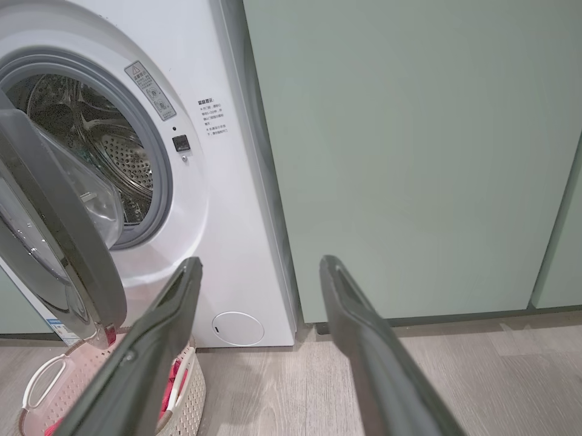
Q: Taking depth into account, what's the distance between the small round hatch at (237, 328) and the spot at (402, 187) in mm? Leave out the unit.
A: 432
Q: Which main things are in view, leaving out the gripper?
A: Washing machine, laundry basket, red fabric, pale green cabinet panels, wood-look floor
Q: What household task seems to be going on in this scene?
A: Laundry is being moved between a basket and a washing machine.
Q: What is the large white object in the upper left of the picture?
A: A front-loading washing machine
